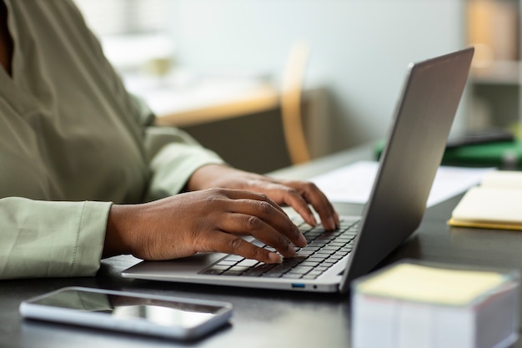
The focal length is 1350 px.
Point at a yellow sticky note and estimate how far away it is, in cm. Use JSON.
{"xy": [430, 284], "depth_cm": 91.3}
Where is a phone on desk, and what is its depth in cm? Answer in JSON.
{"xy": [129, 312], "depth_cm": 102.2}
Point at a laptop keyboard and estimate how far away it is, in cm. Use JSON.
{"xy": [303, 259], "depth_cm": 114.8}
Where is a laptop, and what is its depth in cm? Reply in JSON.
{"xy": [379, 210], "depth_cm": 106.7}
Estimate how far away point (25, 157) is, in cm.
134.2
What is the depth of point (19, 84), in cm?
140.3
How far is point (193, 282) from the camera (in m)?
1.11
